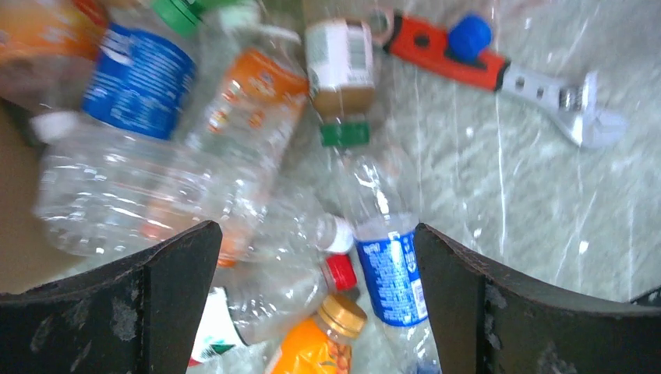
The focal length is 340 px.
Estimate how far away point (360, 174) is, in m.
0.263
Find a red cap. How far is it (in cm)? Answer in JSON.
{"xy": [338, 262], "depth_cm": 28.7}
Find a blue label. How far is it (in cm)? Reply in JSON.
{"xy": [139, 89], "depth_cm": 23.0}
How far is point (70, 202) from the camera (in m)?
0.183
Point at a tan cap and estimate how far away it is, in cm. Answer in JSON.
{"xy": [341, 312], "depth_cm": 27.1}
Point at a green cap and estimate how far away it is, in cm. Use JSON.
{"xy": [348, 134], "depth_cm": 26.1}
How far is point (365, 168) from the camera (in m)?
0.261
